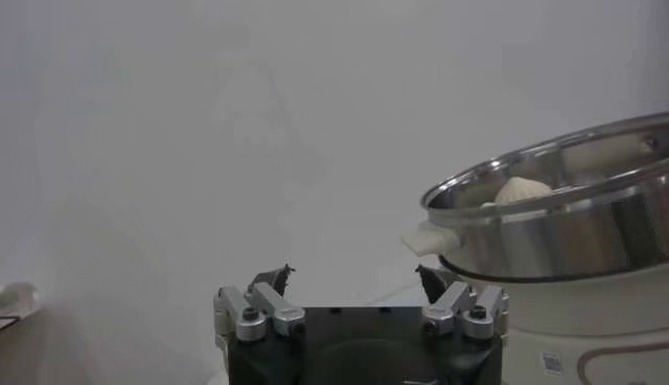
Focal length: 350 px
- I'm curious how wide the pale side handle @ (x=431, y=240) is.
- 0.060 m
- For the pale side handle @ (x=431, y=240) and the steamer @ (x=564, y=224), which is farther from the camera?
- the pale side handle
